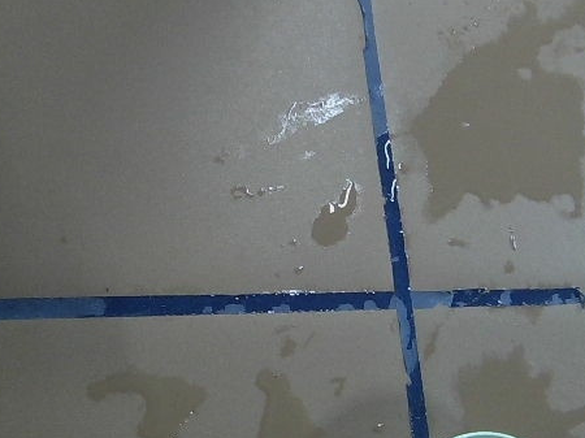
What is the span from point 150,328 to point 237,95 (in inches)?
5.41

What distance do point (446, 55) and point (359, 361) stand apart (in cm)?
20.8

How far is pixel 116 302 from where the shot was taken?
0.288 metres

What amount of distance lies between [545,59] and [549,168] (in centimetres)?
8.2

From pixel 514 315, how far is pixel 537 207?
0.244 feet

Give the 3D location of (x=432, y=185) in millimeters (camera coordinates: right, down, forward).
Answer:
(84, -20, 364)

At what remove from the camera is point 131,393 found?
0.278m

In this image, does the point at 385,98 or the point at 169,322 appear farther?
the point at 385,98

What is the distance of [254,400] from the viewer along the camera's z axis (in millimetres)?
294

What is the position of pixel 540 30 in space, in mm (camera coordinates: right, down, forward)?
(173, -131, 431)

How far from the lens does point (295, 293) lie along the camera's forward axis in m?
0.317

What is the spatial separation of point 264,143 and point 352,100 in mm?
65

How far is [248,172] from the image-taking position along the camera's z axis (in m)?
0.330

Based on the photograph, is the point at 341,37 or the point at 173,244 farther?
the point at 341,37

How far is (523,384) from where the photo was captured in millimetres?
343

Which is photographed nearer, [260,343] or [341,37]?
[260,343]

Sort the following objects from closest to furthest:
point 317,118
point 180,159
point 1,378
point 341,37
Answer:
point 1,378 → point 180,159 → point 317,118 → point 341,37

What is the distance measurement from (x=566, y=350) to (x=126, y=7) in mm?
321

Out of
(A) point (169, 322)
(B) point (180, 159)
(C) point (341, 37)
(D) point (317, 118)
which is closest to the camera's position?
(A) point (169, 322)

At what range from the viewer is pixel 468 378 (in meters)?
0.333

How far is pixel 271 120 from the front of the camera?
0.343 metres

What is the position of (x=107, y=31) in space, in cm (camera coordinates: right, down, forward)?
(-9.8, -9.9, 32.9)

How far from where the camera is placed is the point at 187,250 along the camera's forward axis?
0.306 m
